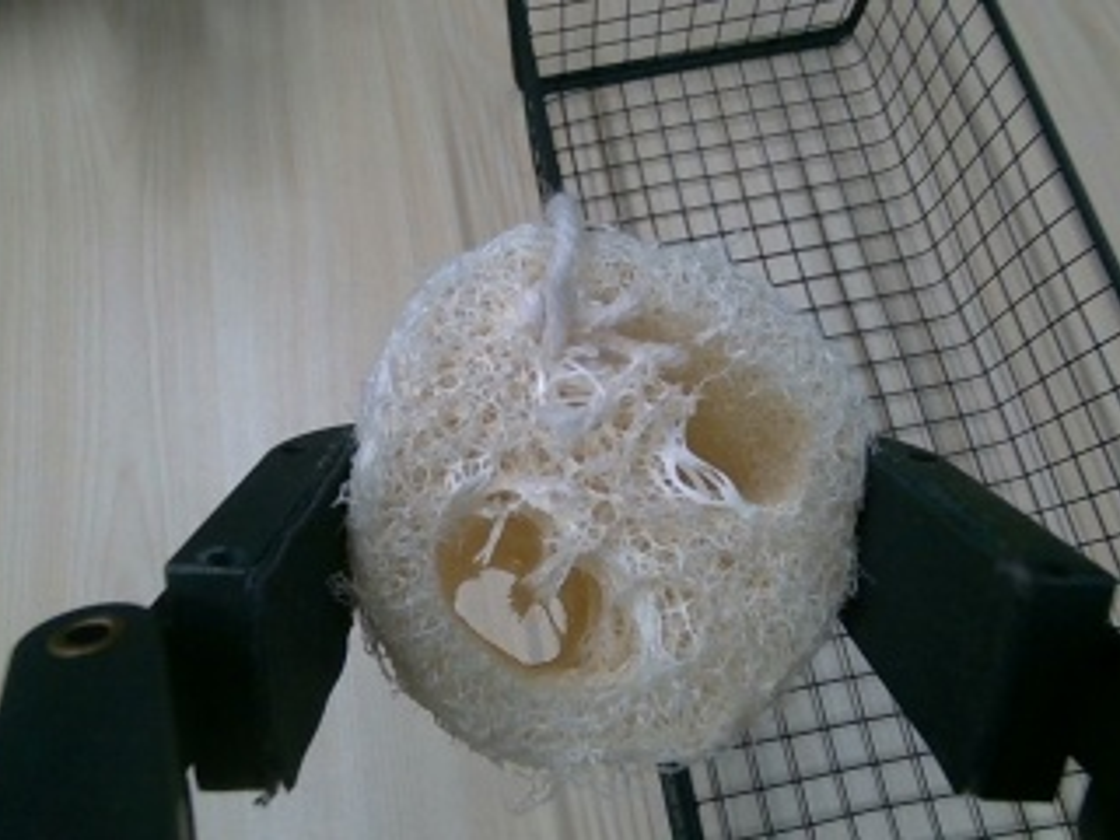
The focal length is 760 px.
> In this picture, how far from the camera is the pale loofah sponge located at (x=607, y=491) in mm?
71 millimeters
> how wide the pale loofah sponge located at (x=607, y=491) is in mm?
52 millimeters
